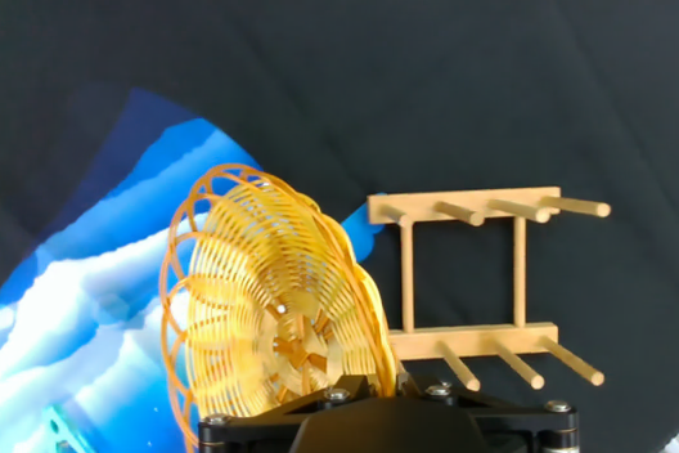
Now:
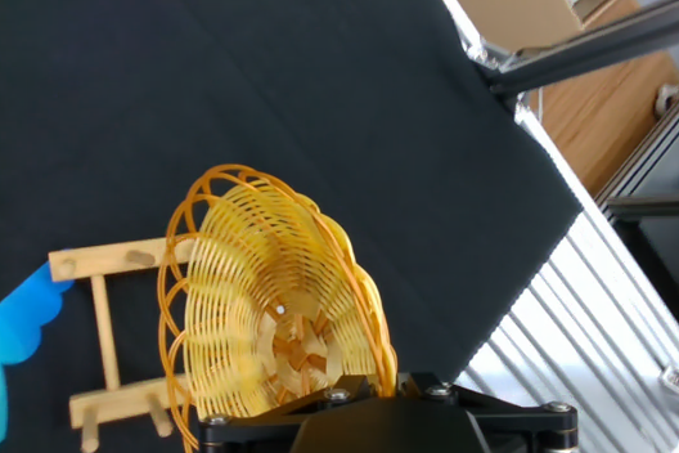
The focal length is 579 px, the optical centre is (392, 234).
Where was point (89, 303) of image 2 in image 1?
[397, 247]
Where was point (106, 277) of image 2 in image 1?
[414, 224]
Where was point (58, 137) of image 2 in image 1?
[385, 83]
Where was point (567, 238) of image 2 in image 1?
out of view
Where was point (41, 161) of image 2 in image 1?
[369, 107]
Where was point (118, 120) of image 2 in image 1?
[439, 68]
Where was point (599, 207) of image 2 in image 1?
out of view
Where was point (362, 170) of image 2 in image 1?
[678, 133]
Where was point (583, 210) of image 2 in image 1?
out of view
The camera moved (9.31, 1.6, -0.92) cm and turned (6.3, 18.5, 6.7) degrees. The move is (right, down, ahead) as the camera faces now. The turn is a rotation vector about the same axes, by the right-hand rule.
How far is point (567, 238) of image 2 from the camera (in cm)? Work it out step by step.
Match in image 1: out of view, so can't triangulate
Depth ≈ 69.0 cm
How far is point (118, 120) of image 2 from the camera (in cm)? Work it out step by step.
Match in image 1: (439, 68)
Lens distortion: small
Corrected for the turn = (439, 68) rotated by (-6.3, -18.5, -6.7) degrees = (234, 138)
Shift in x = 234 - 118 = 116 px
Pixels from centre = 234 - 392 = -158 px
Depth = (focal length * move right - pixels from centre * move ahead) / shift = (579 * 9.31 - (-158) * (-0.92)) / 116 = (5390.49 - 145.36) / 116 = 5245.13 / 116 = 45.2 cm
